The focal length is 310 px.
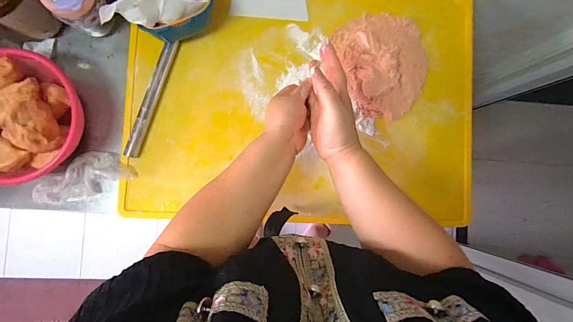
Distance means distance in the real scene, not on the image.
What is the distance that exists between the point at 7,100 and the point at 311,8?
21.93 inches

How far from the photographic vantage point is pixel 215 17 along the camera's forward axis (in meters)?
0.621

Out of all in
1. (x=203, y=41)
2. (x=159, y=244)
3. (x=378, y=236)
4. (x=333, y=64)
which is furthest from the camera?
(x=203, y=41)

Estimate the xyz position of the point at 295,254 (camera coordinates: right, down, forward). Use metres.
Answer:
(0.012, 0.117, 0.392)

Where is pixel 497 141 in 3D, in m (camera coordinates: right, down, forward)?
(1.245, -0.114, 1.863)

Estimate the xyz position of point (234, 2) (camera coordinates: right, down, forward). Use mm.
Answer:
(-103, -314, 626)

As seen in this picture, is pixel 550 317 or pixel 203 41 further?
pixel 550 317

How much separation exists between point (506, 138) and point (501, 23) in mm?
1136

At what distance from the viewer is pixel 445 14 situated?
0.661 m

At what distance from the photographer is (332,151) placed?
42.4 cm

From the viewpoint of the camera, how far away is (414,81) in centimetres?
62.5

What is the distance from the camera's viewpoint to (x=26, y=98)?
1.592ft

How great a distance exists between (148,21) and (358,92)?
0.386 meters

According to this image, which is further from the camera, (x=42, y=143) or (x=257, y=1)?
(x=257, y=1)

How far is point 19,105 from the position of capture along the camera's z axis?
481 mm

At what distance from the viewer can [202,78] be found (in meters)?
0.605

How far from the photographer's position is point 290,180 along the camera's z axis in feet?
2.003

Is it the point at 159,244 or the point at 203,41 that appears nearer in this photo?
the point at 159,244

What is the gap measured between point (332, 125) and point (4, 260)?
5.315 ft

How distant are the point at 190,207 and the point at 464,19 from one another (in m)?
0.665

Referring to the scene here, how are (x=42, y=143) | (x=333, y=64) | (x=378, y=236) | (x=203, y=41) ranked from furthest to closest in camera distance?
(x=203, y=41) → (x=42, y=143) → (x=333, y=64) → (x=378, y=236)

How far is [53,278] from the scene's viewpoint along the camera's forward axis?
4.906 feet

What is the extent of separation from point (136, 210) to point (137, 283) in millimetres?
339
